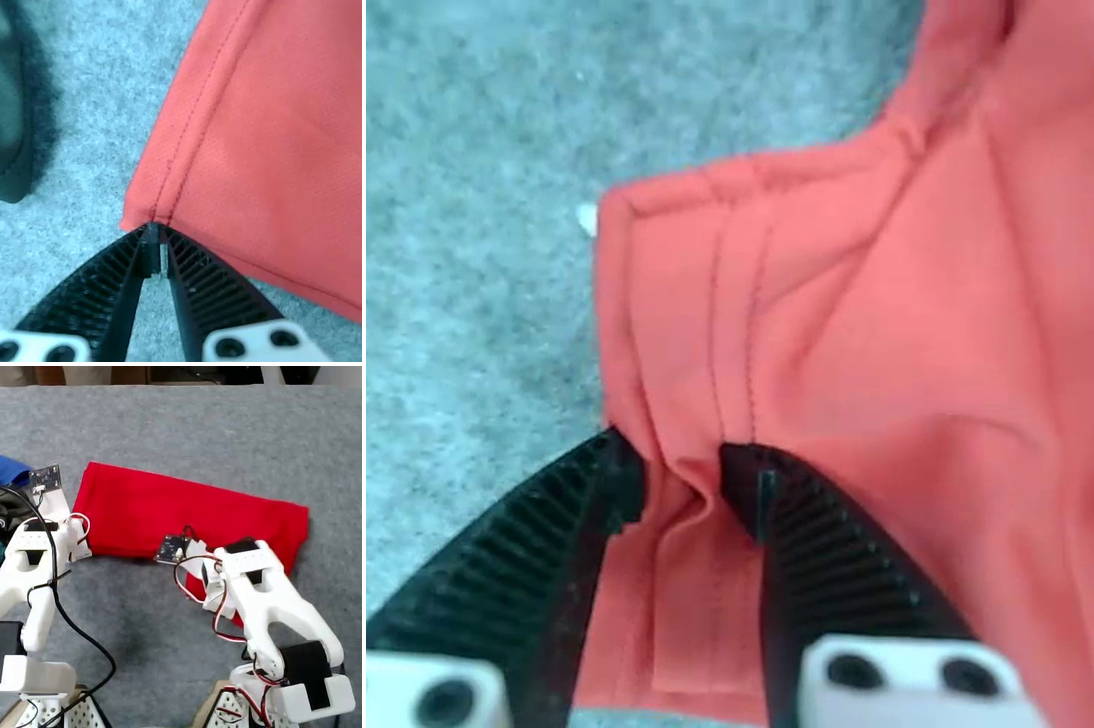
Q1. Give me the direct distance from pixel (866, 464) to the red shirt seen at (890, 304).
A1. That's roughly 2.9cm.

Q2. I'm checking: the red shirt seen at (890, 304) further than 20cm from the camera? True or false?
A2. False

Q3. Measured from the camera, is pixel (375, 40) farther than pixel (1043, 554)? True or false?
A3. False

